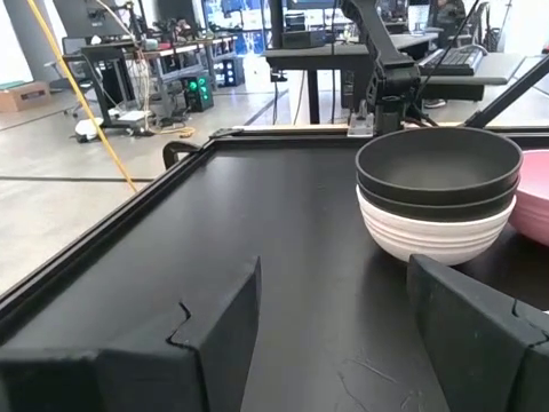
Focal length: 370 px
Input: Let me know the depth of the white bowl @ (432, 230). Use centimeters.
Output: Approximately 29.3 cm.
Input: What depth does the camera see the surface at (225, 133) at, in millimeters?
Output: Close to 827 mm.
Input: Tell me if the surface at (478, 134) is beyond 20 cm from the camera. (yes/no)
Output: yes
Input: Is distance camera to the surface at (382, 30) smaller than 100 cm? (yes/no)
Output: yes
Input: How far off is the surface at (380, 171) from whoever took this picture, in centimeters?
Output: The depth is 40.6 cm.
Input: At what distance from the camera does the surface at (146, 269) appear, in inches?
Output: It's 16.9 in away.
